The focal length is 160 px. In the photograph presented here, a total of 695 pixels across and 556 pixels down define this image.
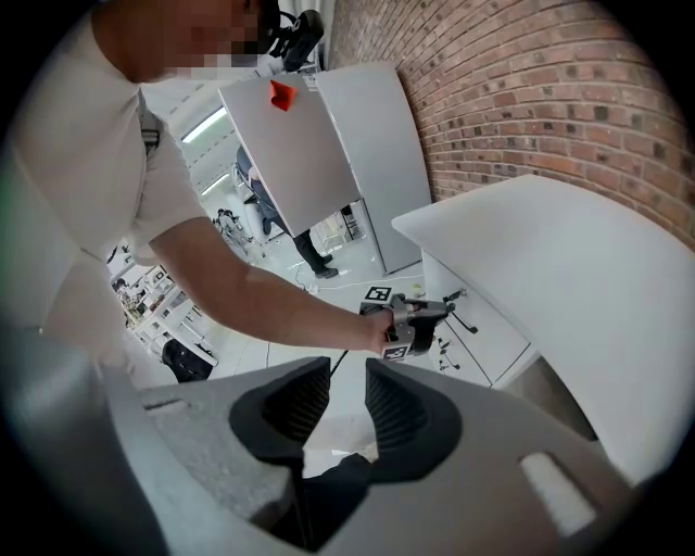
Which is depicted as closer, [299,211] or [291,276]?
[299,211]

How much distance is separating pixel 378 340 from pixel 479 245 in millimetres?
233

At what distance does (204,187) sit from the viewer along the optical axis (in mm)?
3940

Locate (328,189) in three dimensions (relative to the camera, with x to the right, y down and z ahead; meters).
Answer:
(-0.113, -0.491, 0.870)

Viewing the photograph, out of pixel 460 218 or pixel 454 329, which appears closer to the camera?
pixel 460 218

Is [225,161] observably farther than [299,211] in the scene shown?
Yes

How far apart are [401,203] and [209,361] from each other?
2151 mm

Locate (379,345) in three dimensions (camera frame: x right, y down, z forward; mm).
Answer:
(57, 128, 285)

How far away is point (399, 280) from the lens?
1314 mm

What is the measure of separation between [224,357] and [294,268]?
141.1 centimetres

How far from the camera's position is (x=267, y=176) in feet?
2.14

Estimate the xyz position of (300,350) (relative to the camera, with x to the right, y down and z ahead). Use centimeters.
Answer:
(-35.5, 55.0, 112.8)

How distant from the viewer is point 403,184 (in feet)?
3.34

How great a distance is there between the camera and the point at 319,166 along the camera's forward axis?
0.80 m

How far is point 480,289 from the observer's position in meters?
0.16

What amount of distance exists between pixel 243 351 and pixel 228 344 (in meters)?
0.33

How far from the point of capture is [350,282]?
1.53 meters

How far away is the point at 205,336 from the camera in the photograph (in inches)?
66.82

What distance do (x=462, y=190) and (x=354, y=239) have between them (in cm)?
157.3

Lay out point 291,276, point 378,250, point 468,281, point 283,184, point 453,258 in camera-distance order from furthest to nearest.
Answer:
point 291,276, point 378,250, point 283,184, point 453,258, point 468,281

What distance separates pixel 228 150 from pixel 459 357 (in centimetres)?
590.8

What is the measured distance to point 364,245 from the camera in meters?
2.02

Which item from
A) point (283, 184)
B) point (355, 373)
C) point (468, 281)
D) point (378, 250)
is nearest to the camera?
point (468, 281)
